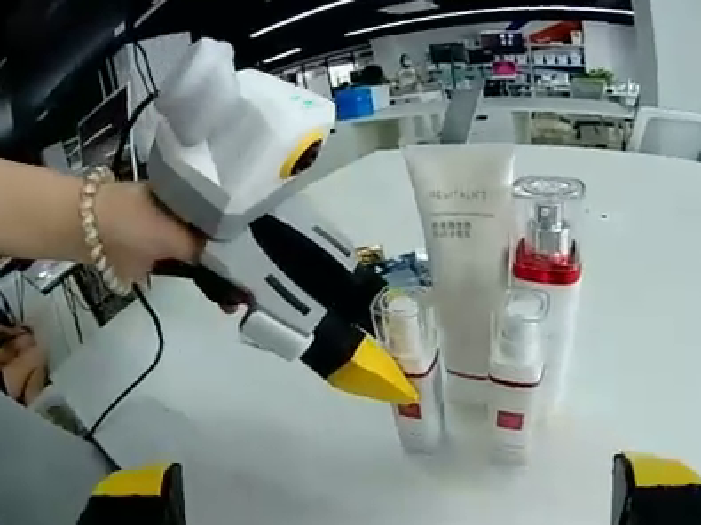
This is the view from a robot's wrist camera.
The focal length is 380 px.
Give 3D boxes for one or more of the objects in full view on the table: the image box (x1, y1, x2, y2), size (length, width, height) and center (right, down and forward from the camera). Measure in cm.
- small white bottle: [488, 289, 548, 465], [2.7, 2.4, 11.9], [8.9, 7.5, 18.0] cm

